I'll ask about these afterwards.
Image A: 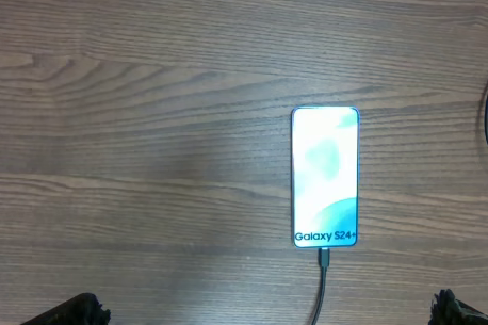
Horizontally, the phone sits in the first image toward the right.
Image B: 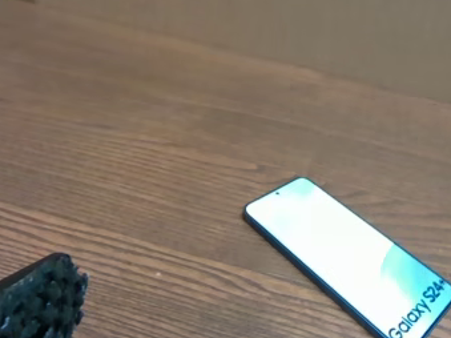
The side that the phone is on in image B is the right.
